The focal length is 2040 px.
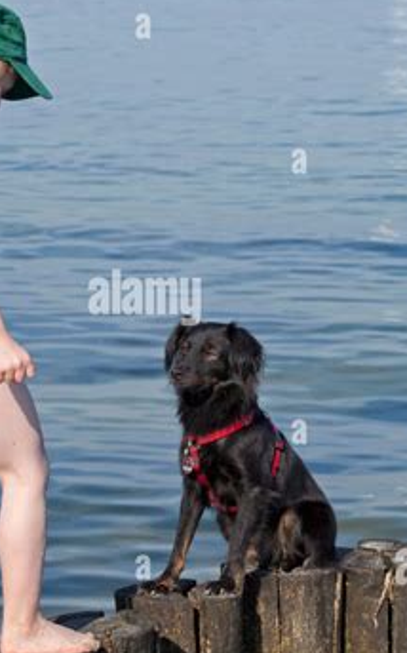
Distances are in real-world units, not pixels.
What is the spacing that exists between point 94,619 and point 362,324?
10.7m

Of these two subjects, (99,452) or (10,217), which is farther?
(10,217)

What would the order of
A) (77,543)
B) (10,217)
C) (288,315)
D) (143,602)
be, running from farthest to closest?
1. (10,217)
2. (288,315)
3. (77,543)
4. (143,602)

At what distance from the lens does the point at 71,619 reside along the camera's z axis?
6661 millimetres

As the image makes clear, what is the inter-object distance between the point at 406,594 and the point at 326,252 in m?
13.4

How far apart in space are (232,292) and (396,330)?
1875mm

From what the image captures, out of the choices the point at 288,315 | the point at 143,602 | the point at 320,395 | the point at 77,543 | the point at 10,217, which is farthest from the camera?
the point at 10,217

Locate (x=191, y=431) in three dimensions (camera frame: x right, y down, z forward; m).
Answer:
(-0.04, 0.38, 7.38)

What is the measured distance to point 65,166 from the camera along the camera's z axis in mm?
26153

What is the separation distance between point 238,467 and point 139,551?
3902 mm

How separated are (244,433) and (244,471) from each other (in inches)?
5.4

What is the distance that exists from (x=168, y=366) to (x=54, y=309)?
10.1 meters

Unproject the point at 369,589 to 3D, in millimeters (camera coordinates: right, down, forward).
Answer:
(583, 920, 7171)

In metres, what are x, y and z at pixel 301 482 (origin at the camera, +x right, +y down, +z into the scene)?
(0.36, 0.57, 7.50)

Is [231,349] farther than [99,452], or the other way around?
[99,452]

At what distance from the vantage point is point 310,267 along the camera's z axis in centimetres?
1959

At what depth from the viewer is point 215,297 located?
58.8ft

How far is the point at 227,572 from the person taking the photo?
7.20 m

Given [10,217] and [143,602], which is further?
[10,217]

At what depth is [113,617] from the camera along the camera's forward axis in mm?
6568

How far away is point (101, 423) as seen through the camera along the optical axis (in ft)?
44.5

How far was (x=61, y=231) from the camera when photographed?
21274 mm

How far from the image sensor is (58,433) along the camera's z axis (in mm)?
13417
